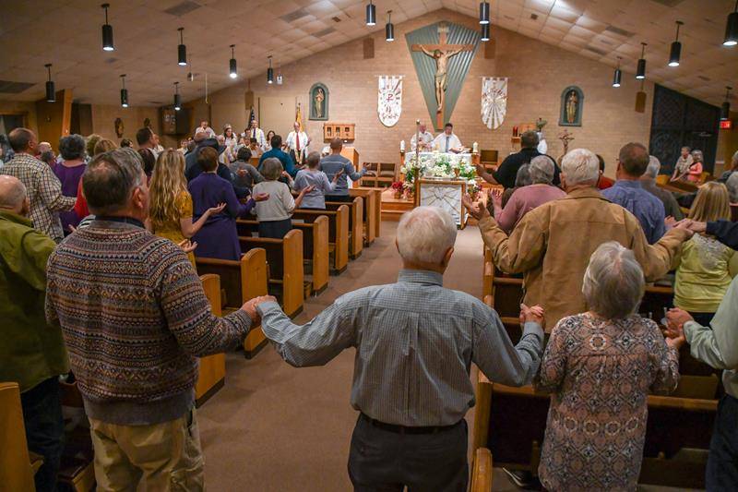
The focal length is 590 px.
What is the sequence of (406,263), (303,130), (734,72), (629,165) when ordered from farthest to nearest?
(303,130), (734,72), (629,165), (406,263)

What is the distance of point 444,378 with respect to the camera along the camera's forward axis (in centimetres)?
163

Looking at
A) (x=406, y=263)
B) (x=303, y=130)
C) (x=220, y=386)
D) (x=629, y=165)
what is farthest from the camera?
(x=303, y=130)

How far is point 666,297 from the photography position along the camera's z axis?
3602 millimetres

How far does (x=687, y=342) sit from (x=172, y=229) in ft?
9.20

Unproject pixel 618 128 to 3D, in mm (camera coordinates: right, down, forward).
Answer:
(6108, -2867, 14547)

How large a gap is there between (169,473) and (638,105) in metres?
14.8

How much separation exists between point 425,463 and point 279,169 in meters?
3.87

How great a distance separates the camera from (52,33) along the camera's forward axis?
9.06 metres

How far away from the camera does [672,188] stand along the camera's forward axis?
10.7 meters

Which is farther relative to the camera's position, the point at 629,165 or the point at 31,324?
the point at 629,165

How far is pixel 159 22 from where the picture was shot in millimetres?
9875

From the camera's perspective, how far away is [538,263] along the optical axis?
262 cm

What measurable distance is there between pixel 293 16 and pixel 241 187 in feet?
25.2

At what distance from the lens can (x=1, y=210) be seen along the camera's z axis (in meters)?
2.21

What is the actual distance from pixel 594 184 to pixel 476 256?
17.3ft

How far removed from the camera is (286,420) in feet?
11.3

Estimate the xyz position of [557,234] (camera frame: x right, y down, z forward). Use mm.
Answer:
(798, -47, 2514)

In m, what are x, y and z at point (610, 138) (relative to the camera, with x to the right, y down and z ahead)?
(5.94, -2.66, 14.62)

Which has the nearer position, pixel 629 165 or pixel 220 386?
pixel 629 165

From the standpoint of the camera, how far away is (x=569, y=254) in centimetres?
251

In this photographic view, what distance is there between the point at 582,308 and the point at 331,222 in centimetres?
456
